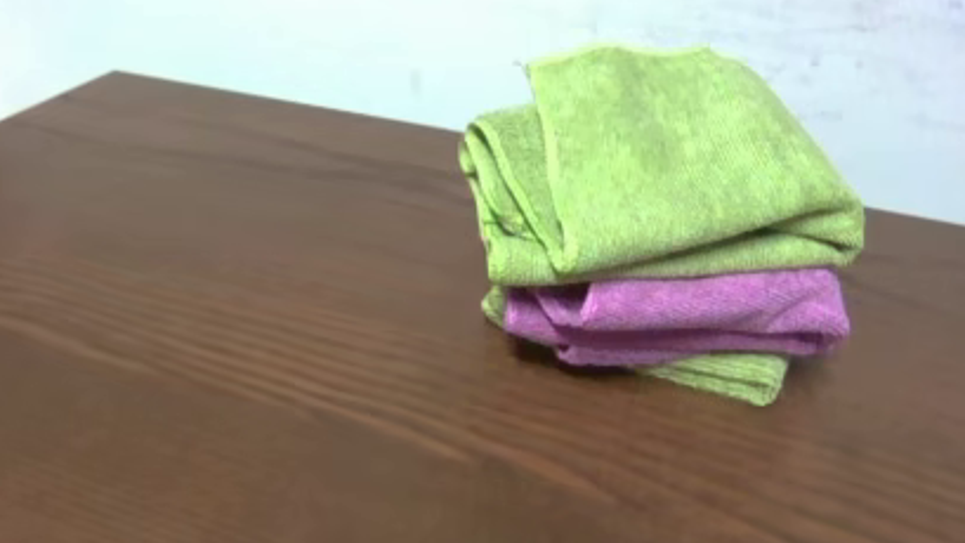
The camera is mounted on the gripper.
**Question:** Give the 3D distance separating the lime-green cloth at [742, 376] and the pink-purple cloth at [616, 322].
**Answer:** About 80 millimetres.

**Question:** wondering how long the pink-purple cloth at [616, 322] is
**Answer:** About 146 millimetres.

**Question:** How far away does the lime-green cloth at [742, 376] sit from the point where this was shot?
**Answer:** About 361 millimetres.

